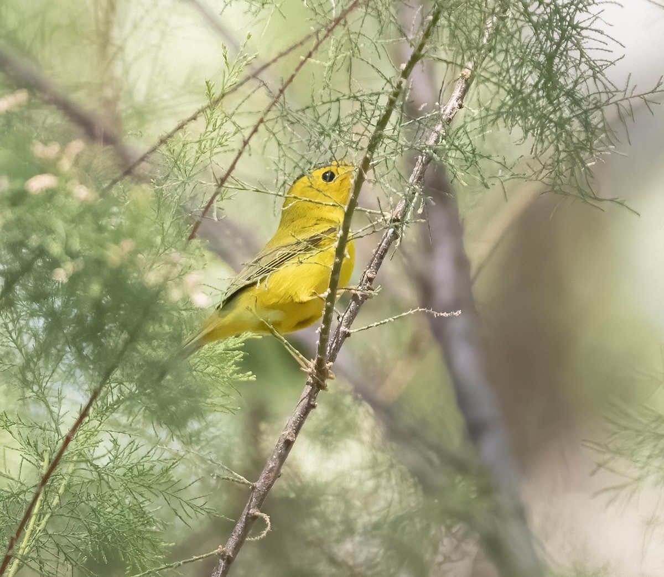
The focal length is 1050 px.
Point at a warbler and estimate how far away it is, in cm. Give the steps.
Position in the image: (289, 264)
Opposite edges: (188, 355), (354, 168)
Apparent size = √((354 − 188)² + (355 − 168)²) = 250 px
Actual size ≈ 9.8 cm
Depth = focal length × actual size / apparent size = 1050 × 9.8 / 250 = 41.2 cm
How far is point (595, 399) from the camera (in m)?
0.519
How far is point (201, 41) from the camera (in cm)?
41.7
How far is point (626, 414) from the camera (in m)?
0.493
